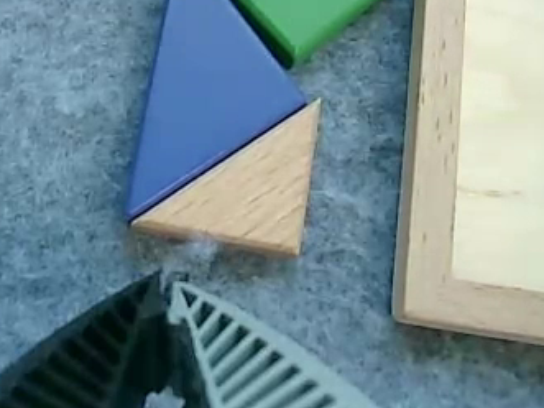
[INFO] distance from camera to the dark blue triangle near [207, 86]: 15.0 cm.
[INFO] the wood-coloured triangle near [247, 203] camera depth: 14.6 cm.
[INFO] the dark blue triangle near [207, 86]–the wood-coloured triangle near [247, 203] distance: 2.5 cm.
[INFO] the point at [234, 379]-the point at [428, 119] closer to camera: The point at [234, 379].
